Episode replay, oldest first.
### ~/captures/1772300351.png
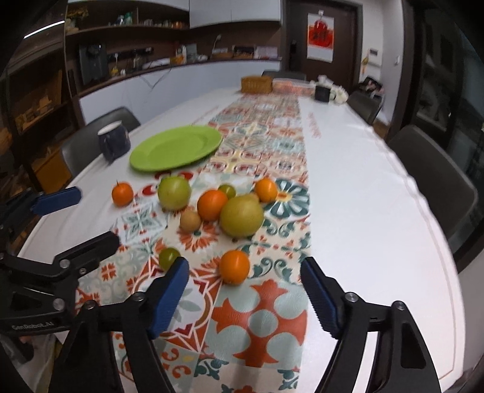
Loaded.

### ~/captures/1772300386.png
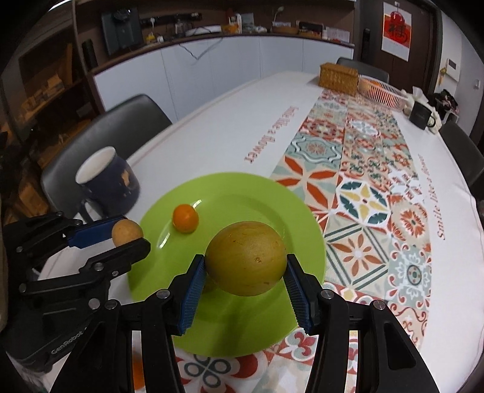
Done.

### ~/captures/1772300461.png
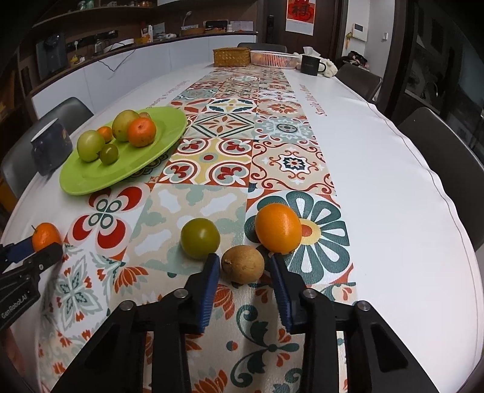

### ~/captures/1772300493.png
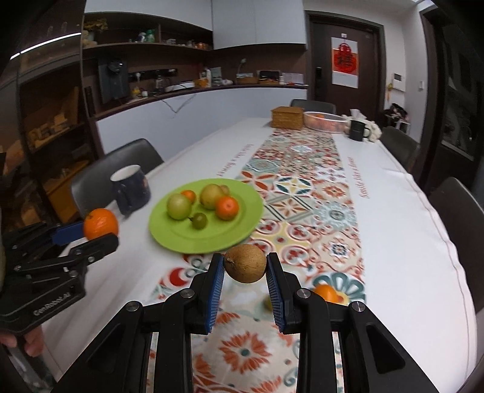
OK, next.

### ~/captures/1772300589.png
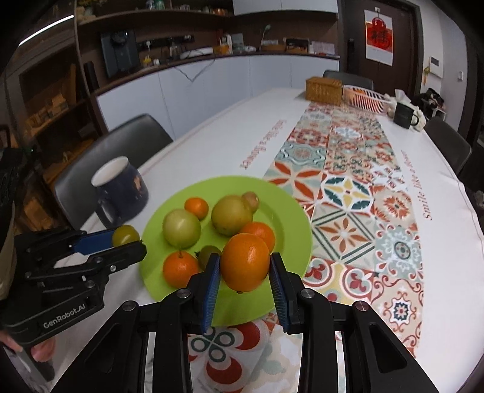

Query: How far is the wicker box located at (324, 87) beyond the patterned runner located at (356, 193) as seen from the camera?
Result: 32.8 cm
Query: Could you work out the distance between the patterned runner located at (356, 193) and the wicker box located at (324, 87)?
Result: 59.6 cm
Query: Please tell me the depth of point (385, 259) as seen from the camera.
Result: 18.8 cm
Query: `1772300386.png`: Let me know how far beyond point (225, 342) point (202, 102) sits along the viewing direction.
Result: 94.4 cm
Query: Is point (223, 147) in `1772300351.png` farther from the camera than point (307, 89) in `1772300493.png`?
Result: no
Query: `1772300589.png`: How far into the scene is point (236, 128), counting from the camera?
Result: 48.9 cm
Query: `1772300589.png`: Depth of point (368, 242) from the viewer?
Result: 20.9 cm
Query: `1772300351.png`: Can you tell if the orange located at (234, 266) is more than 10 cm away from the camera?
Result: yes
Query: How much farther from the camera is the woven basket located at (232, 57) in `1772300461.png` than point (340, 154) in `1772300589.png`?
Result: 28.8 cm
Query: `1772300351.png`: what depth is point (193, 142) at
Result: 41.7 cm
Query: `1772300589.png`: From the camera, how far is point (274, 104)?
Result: 64.9 cm
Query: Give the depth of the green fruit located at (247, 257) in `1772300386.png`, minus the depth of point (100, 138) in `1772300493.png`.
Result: -61.1 cm
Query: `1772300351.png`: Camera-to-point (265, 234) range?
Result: 23.0 cm
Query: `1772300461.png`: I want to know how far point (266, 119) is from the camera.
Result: 27.9 cm
